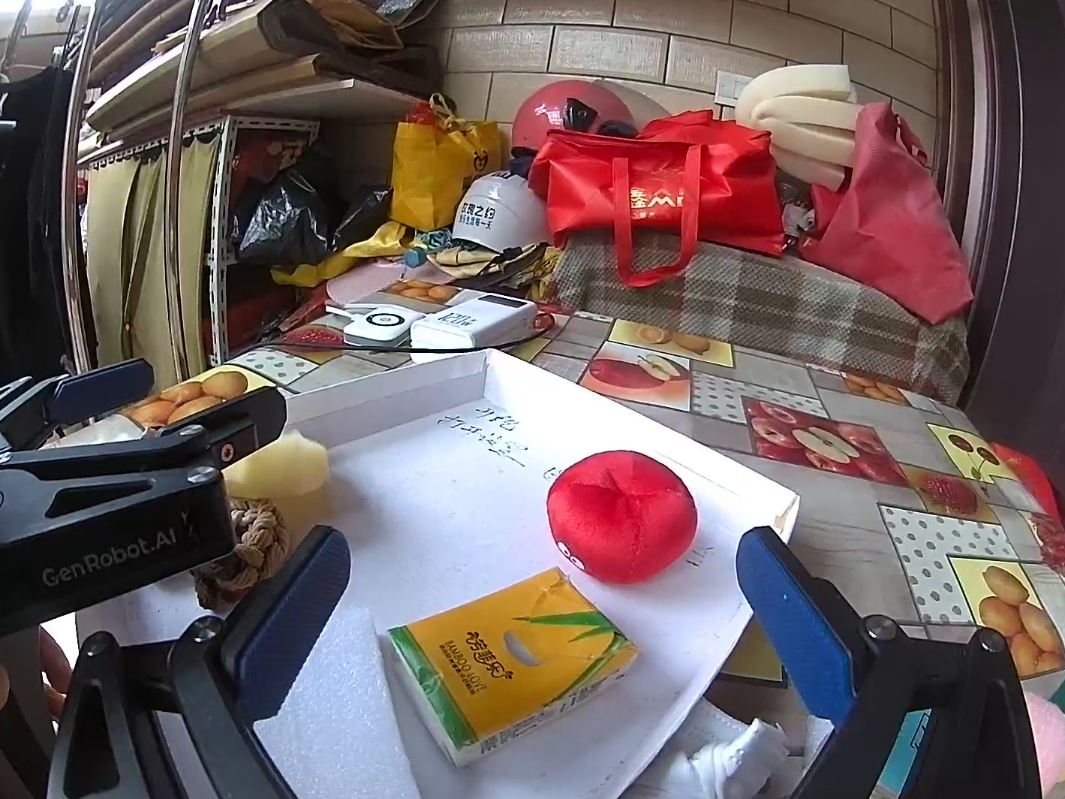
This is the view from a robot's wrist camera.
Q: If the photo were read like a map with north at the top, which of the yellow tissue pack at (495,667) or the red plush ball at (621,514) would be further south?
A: The yellow tissue pack.
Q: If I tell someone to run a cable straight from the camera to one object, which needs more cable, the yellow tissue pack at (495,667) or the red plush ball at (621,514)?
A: The red plush ball.
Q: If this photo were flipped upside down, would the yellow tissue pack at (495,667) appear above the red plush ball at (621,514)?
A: Yes.
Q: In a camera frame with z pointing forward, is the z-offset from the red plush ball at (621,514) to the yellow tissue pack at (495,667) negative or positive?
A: Negative.
